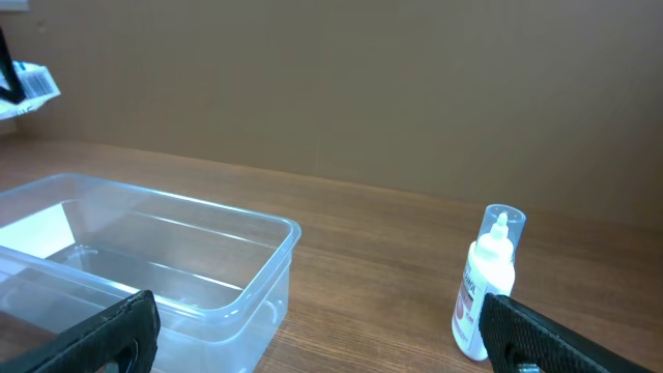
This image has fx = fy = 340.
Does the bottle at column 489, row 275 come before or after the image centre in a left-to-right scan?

after

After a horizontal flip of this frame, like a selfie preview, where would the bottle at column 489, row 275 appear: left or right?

left

